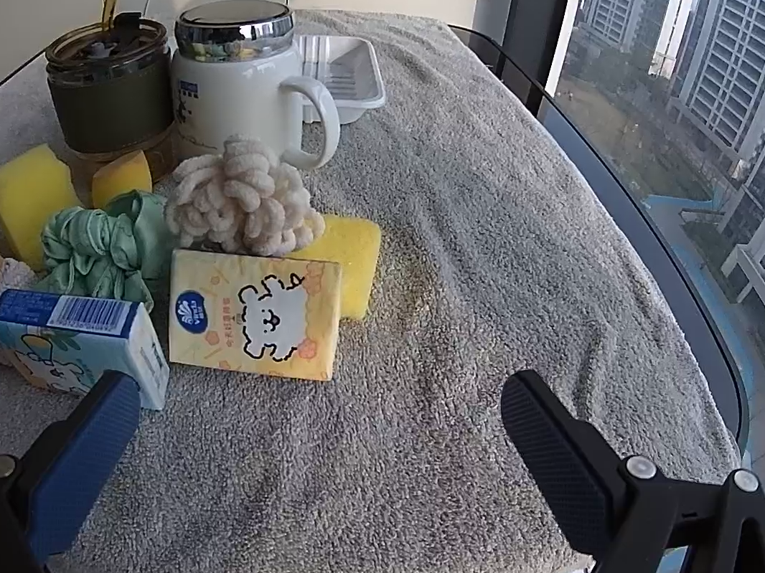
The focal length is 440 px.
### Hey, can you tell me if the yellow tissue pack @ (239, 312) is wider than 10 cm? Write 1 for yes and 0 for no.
0

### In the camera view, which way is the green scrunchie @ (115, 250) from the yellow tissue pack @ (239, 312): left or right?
left

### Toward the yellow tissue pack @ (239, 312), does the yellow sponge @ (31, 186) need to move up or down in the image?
down

